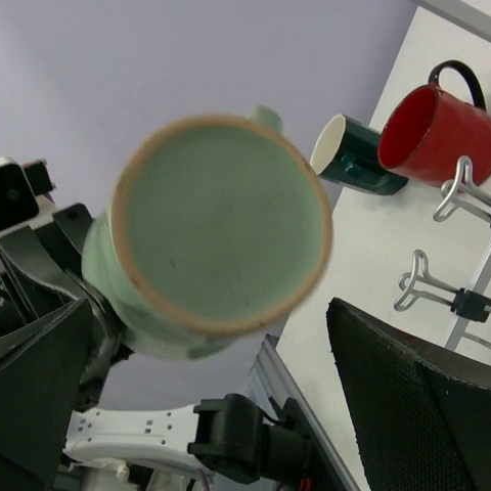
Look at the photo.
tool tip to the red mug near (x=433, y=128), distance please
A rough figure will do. 32 cm.
